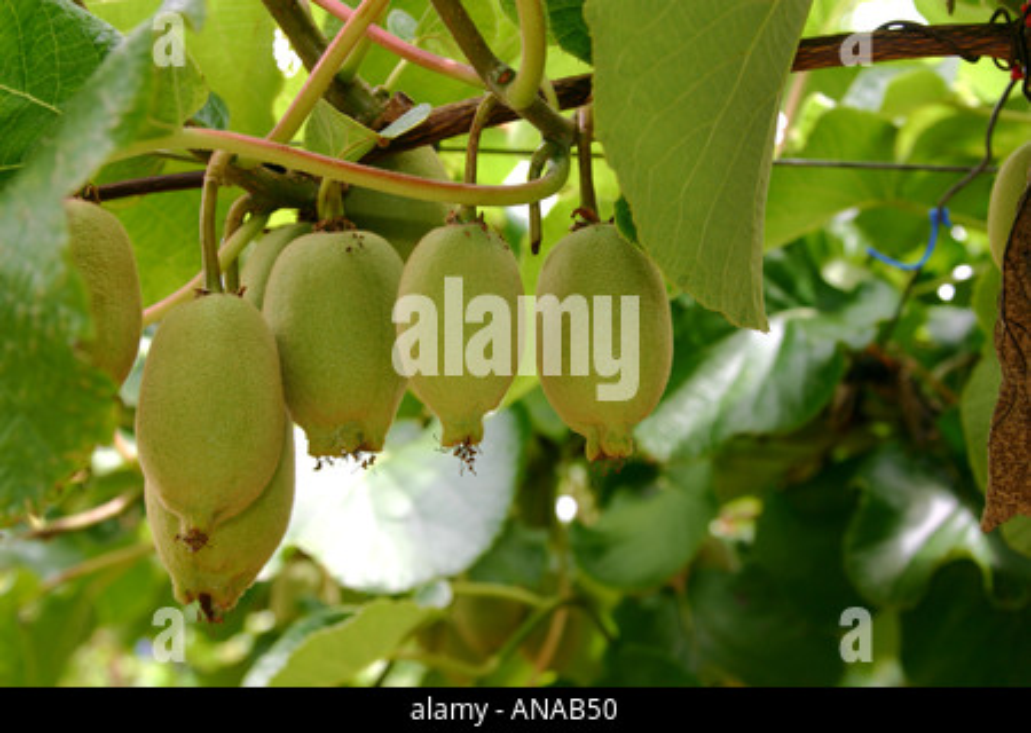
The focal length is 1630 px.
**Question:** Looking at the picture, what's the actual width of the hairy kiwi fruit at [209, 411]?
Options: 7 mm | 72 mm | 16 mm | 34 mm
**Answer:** 34 mm

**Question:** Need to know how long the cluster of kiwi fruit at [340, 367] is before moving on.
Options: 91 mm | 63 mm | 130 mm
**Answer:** 130 mm

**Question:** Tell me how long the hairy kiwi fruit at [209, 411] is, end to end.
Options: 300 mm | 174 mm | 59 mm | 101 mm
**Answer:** 59 mm

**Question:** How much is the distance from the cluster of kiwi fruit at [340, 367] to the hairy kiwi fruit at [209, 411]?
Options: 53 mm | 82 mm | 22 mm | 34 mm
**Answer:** 34 mm

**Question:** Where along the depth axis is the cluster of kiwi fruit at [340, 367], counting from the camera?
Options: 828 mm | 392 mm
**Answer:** 392 mm

